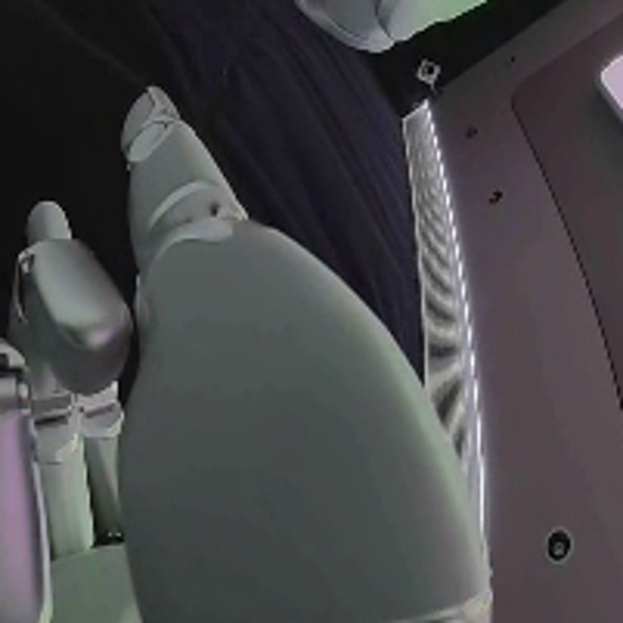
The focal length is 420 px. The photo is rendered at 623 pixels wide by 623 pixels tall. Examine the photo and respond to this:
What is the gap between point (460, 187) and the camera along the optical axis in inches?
96.54

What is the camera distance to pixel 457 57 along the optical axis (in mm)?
2902

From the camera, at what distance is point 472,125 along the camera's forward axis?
2633mm

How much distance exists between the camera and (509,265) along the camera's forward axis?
199.8cm

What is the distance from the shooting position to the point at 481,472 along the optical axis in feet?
5.363

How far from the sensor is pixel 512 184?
2205mm

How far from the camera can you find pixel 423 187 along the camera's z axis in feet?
8.577

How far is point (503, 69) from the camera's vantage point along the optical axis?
265.6 cm
